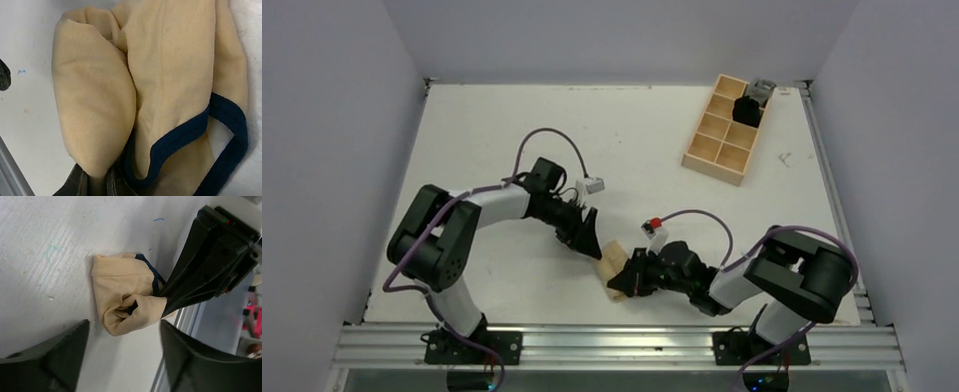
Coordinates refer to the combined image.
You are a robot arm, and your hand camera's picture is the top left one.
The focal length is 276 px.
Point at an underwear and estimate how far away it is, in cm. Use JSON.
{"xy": [165, 76], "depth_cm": 10.6}
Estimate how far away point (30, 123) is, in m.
0.238
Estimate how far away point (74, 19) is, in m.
0.136
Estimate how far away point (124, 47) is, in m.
0.131
